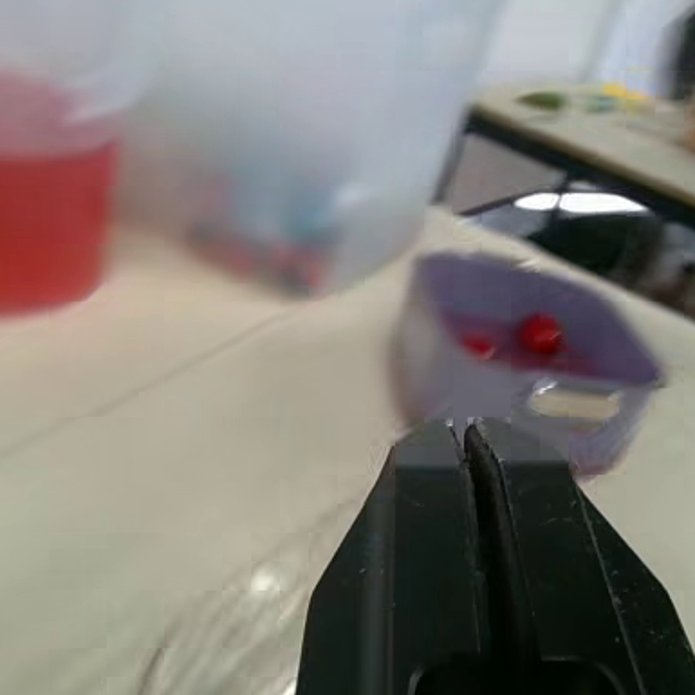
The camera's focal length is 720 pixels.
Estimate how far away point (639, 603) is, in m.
0.06
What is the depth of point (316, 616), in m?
0.06
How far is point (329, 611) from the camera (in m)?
0.06
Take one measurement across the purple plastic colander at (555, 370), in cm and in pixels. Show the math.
Real size: about 15.6 cm
Opposite edges: (400, 321), (646, 400)
Size in pixels = sqrt((646 - 400)^2 + (400 - 321)^2) = 258 px
